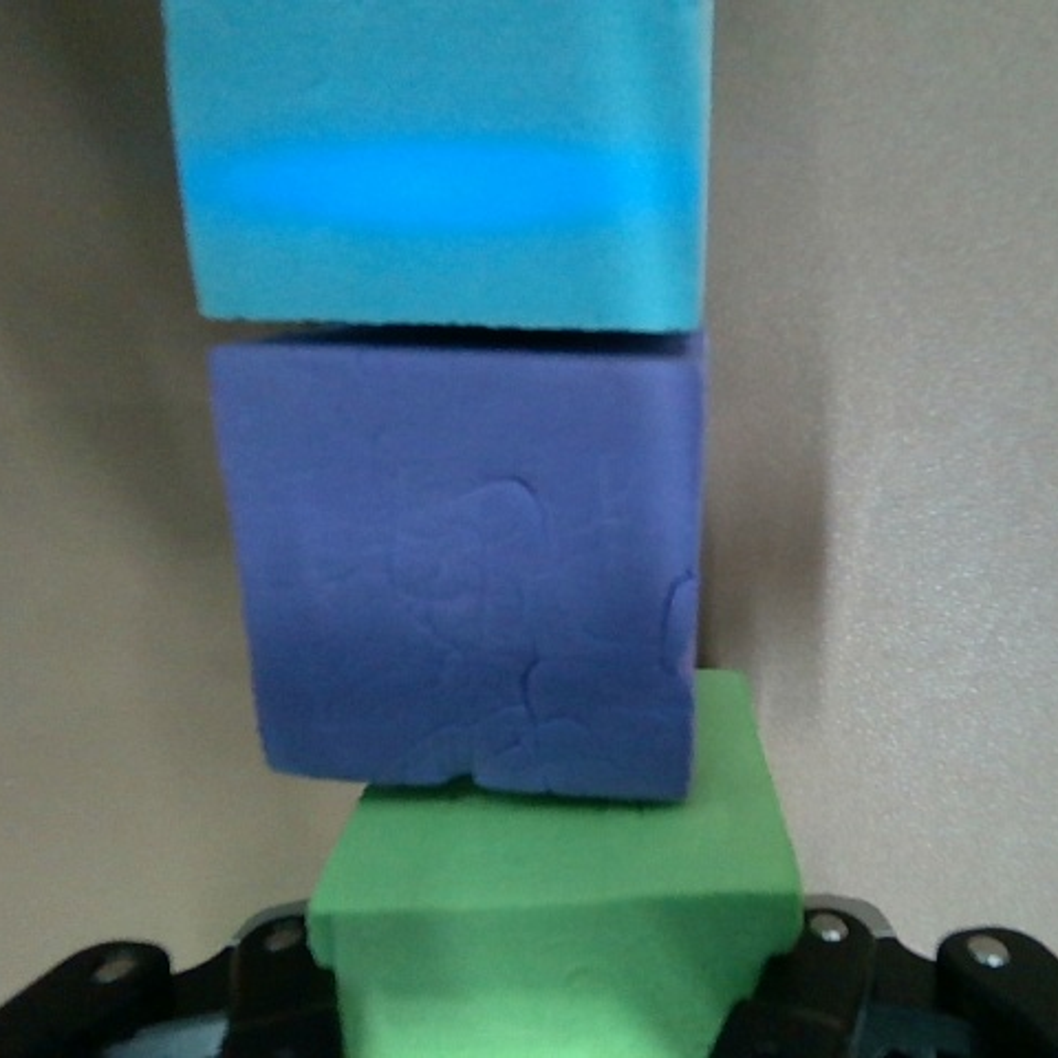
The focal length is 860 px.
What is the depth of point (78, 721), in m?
0.186
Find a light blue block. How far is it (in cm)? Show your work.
Location: (488, 164)
Endpoints: (179, 166), (704, 166)
Apparent span = 704 − 179 = 525 px
Physical span ≈ 5.7 cm
Distance = focal length × physical span ÷ apparent span = 860 × 5.7 ÷ 525 = 9.3 cm
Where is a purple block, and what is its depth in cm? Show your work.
Location: (468, 505)
Endpoints: (239, 558), (697, 568)
Apparent span = √((697 − 239)² + (568 − 558)²) = 458 px
Physical span ≈ 5.8 cm
Distance = focal length × physical span ÷ apparent span = 860 × 5.8 ÷ 458 = 10.9 cm
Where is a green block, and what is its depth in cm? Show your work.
Location: (483, 924)
Endpoints: (340, 985), (788, 835)
Apparent span = √((788 − 340)² + (985 − 835)²) = 472 px
Physical span ≈ 5.7 cm
Distance = focal length × physical span ÷ apparent span = 860 × 5.7 ÷ 472 = 10.4 cm
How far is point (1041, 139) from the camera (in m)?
0.137
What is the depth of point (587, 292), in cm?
9.4
